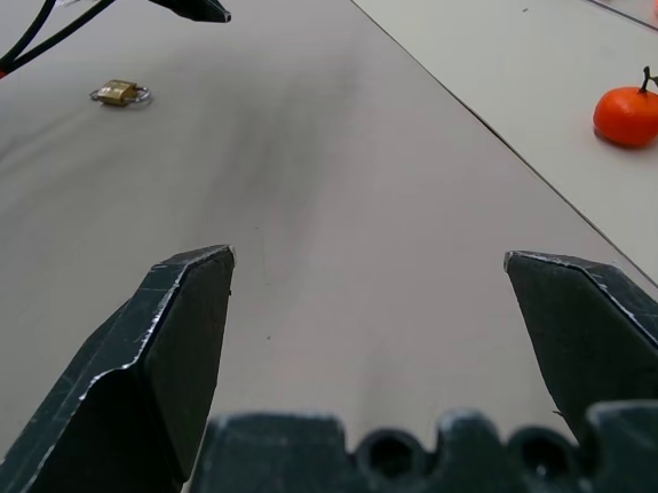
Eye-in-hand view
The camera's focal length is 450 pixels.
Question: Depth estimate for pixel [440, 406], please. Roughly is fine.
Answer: Depth: 20 centimetres.

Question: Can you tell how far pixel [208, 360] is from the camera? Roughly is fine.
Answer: Depth: 8 centimetres.

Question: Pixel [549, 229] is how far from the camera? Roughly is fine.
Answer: Close to 26 centimetres.

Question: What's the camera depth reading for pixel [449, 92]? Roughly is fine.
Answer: Roughly 36 centimetres.

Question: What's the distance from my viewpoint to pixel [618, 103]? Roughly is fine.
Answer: About 29 centimetres from the camera.

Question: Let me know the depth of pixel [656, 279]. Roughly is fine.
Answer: 23 centimetres or so.

